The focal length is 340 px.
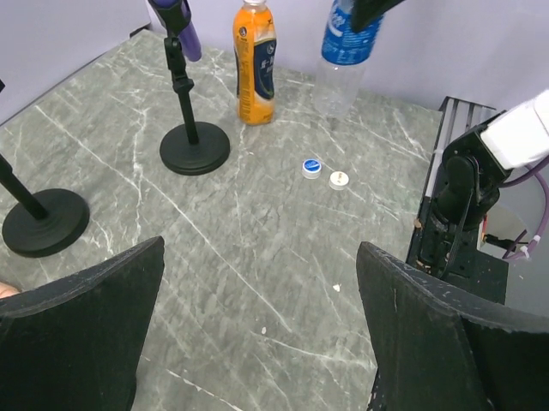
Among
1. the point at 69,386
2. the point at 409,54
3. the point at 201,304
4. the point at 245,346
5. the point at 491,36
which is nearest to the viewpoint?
the point at 69,386

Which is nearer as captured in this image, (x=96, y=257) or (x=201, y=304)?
(x=201, y=304)

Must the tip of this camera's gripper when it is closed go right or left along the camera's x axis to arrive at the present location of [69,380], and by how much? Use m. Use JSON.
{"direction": "left", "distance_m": 0.045}

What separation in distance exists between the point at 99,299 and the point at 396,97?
28.74 inches

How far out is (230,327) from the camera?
0.397m

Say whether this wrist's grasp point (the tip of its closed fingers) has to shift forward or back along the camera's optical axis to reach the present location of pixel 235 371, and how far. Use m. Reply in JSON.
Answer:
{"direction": "forward", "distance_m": 0.220}

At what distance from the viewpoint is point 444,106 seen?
664mm

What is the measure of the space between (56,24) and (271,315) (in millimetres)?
674

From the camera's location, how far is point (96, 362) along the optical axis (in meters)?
0.095

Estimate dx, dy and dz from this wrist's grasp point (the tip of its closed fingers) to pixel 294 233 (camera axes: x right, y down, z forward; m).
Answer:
(0.036, 0.019, 0.325)

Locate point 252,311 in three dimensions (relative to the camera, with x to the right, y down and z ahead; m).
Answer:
(-0.025, 0.126, 0.408)

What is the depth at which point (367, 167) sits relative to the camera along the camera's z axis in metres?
0.550

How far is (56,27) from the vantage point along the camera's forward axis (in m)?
0.637

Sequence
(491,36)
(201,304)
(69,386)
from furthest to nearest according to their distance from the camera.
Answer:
1. (491,36)
2. (201,304)
3. (69,386)

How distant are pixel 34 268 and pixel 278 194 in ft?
1.130

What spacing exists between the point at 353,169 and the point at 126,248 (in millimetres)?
362

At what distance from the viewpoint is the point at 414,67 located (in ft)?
2.111

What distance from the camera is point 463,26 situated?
56.0cm

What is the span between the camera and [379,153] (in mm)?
570

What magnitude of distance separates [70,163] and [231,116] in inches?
11.03

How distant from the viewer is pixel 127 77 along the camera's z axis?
685 millimetres

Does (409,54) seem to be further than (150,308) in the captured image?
Yes

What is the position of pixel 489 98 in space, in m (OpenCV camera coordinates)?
(0.410, -0.209, 0.631)

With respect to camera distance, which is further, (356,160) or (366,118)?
(366,118)

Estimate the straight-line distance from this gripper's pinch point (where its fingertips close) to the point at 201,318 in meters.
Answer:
0.289

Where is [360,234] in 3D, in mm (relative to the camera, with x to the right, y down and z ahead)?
(124, 38, 476)
